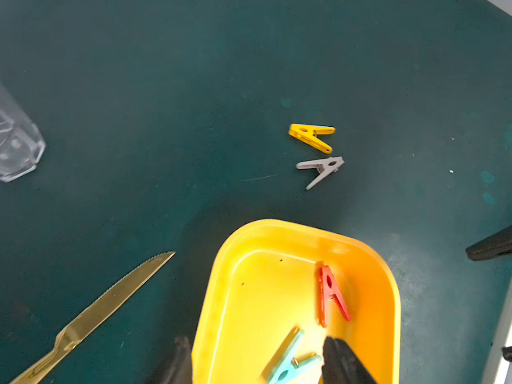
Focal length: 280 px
Prompt: remaining TCP advance to the shallow yellow plastic storage box at (261, 300)? (in cm)
Response: 14.8 cm

Prompt: What is the projected distance from the fingertips to the light blue clothespin at (286, 372) along the approach direction? (in cm)
Response: 10.8 cm

Prompt: The red clothespin at (330, 293) vs the grey plastic clothespin at (328, 165), closer to tool tip?
Response: the red clothespin

